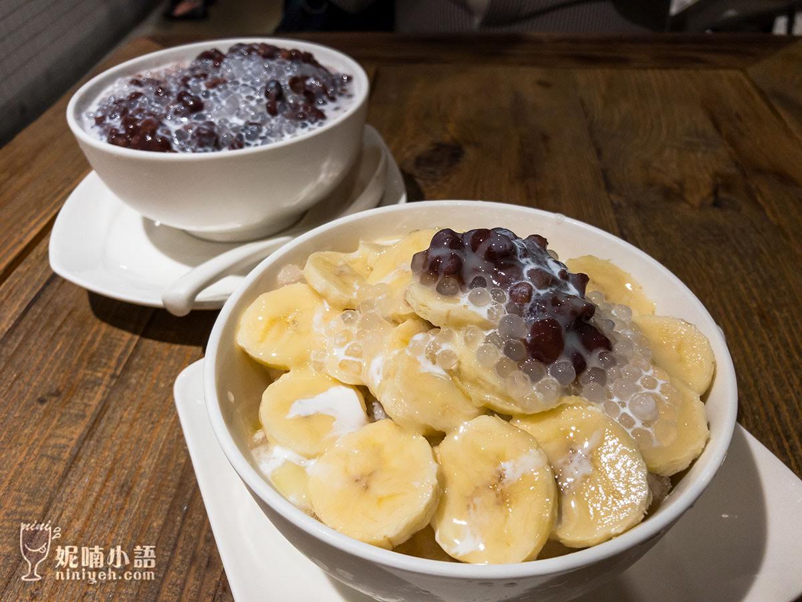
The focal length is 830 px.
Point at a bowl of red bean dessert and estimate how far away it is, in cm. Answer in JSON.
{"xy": [223, 132], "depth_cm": 37.0}
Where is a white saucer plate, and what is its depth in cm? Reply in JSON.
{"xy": [151, 245], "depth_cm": 39.1}
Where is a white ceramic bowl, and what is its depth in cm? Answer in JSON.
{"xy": [235, 172], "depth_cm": 35.0}
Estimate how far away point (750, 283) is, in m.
0.375
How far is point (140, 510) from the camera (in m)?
0.297
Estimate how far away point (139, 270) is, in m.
0.377
